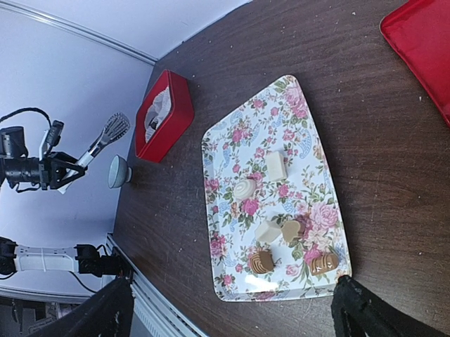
### Fingers closer to the tan chocolate located at (261, 263) or the rose-printed tray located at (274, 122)?
The tan chocolate.

